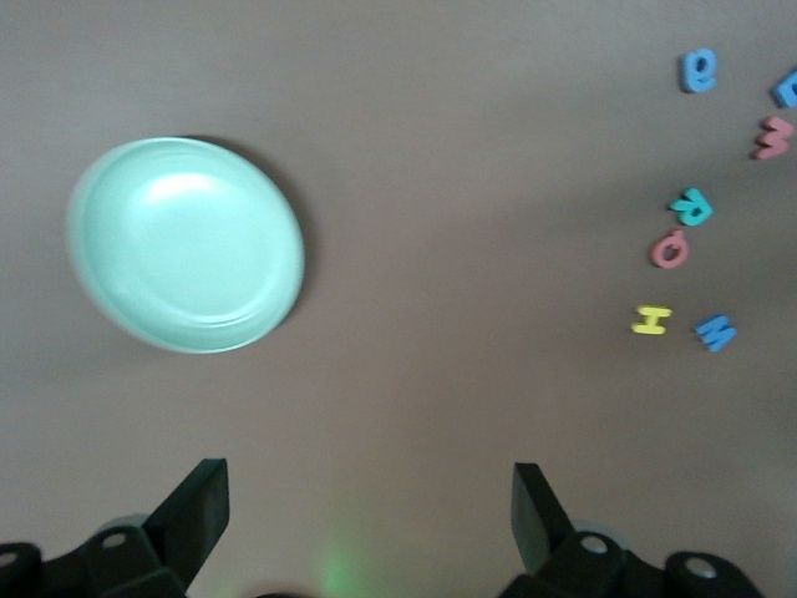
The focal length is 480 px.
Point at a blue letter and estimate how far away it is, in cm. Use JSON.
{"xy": [699, 65], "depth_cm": 41.5}
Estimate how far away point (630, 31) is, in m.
0.40
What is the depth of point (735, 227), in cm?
47.5
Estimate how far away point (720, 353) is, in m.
0.53
